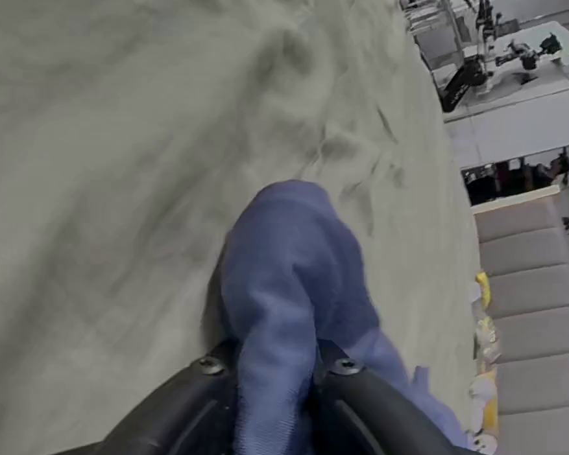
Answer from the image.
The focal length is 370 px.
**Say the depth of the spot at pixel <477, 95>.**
Depth: 357.5 cm.

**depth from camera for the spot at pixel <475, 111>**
337.6 cm, roughly.

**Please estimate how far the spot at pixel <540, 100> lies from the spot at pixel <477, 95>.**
Roughly 77.9 cm in a straight line.

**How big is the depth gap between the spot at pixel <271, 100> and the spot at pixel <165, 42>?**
5.3 cm, approximately.

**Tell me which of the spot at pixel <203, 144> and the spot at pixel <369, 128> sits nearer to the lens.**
Looks like the spot at pixel <203, 144>.

